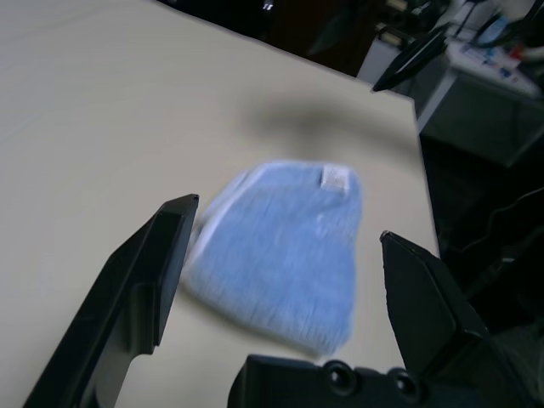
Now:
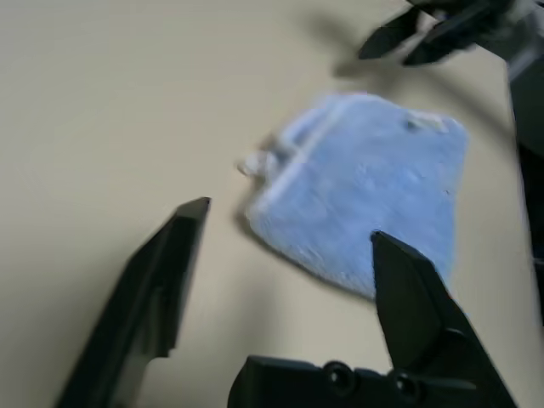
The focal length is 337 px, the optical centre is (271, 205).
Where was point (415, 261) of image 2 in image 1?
on the gripper
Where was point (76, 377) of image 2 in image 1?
on the gripper
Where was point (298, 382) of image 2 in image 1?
on the gripper
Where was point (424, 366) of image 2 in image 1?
on the gripper
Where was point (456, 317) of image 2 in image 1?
on the gripper
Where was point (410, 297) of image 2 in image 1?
on the gripper
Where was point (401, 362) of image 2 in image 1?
on the gripper
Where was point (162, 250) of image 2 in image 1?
on the gripper
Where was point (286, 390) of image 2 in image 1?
on the gripper
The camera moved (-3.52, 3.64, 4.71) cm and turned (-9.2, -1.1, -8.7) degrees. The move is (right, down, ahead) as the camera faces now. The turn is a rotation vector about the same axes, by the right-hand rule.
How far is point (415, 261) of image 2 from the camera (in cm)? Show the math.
Match in image 1: it moves with the camera, so can't triangulate
Depth ≈ 10.5 cm
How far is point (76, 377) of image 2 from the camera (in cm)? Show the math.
Match in image 1: it moves with the camera, so can't triangulate
Depth ≈ 6.0 cm
